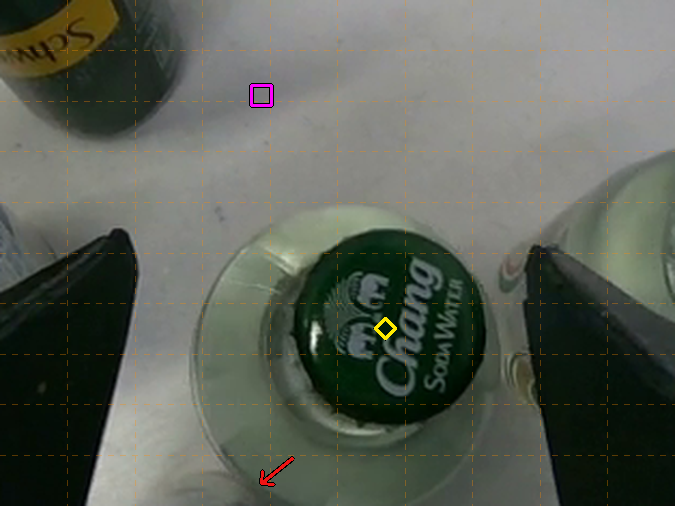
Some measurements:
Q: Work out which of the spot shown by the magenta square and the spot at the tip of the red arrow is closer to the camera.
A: the spot at the tip of the red arrow
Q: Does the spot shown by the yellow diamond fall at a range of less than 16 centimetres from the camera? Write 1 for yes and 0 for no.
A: 1
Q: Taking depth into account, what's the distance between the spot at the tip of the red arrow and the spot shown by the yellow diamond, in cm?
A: 6.4 centimetres
